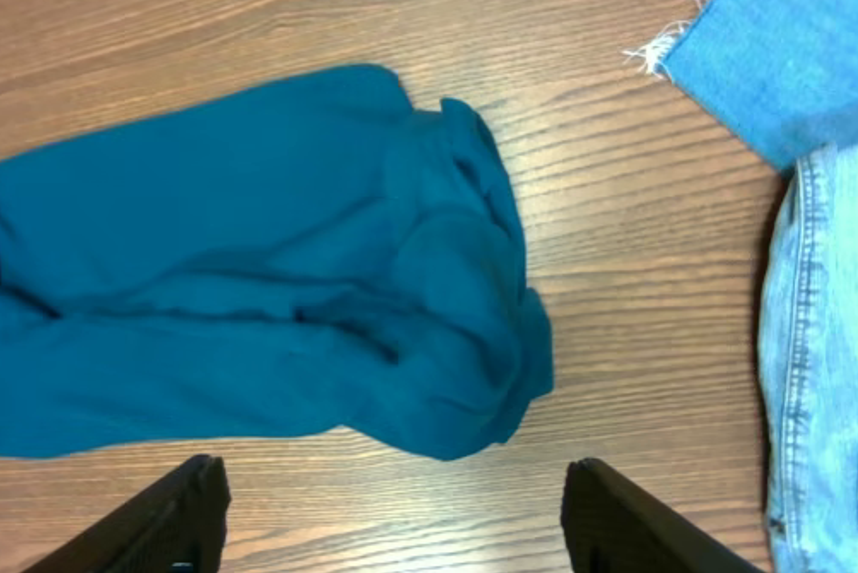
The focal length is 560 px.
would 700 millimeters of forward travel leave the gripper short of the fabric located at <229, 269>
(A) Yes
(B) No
(B) No

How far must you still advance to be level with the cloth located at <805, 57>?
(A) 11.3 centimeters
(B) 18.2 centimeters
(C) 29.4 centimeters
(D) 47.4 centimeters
(C) 29.4 centimeters

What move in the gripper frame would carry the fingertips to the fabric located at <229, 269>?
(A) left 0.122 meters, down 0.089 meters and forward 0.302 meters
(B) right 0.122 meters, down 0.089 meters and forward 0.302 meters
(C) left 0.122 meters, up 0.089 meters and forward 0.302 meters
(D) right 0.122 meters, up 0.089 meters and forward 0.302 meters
(A) left 0.122 meters, down 0.089 meters and forward 0.302 meters

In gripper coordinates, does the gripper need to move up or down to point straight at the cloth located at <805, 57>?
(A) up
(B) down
(A) up

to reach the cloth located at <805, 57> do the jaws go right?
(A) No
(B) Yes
(B) Yes

